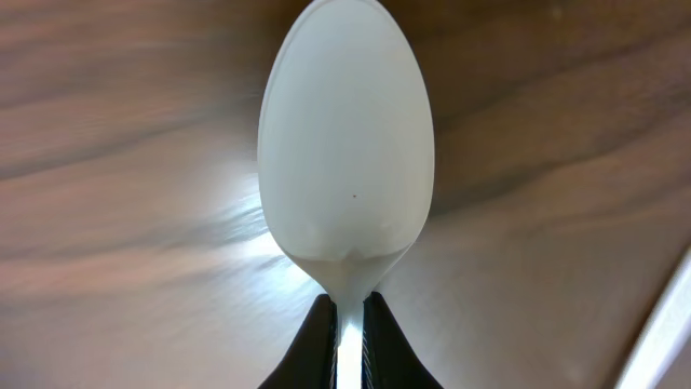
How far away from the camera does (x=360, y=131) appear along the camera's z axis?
83mm

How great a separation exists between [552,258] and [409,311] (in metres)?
0.049

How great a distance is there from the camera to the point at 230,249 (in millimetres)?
111

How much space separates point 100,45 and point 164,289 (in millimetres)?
77

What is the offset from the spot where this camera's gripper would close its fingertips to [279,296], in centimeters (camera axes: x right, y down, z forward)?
(-2.1, 0.0, 2.5)

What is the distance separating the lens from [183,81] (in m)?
0.088

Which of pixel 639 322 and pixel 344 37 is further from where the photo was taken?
pixel 639 322

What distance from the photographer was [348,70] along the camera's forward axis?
0.078 metres

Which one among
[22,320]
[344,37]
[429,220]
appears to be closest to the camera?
[344,37]

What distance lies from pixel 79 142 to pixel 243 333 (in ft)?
0.268

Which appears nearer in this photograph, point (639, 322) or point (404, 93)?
point (404, 93)

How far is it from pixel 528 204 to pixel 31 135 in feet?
0.461

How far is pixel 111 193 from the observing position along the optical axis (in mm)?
103

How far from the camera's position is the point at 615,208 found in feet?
0.330

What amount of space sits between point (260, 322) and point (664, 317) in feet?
0.453

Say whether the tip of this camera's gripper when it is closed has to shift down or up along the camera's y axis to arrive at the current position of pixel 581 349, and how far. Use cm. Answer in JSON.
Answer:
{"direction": "down", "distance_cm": 2.3}

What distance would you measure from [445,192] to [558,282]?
53 mm

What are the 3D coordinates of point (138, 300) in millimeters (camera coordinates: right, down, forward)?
(-72, 38, 122)

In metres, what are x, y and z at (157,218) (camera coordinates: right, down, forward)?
(-0.057, 0.008, 0.106)

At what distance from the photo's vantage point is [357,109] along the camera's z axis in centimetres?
8.1

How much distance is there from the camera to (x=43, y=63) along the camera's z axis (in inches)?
3.40

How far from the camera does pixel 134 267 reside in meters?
0.115

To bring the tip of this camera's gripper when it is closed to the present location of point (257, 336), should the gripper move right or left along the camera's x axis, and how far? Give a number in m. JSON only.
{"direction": "left", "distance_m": 0.031}

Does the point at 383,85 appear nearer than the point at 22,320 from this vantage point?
Yes

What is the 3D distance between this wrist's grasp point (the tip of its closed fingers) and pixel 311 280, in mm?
24

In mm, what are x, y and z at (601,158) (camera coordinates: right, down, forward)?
(70, -9, 94)

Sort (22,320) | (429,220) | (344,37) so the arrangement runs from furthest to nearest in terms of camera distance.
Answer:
(22,320) > (429,220) > (344,37)
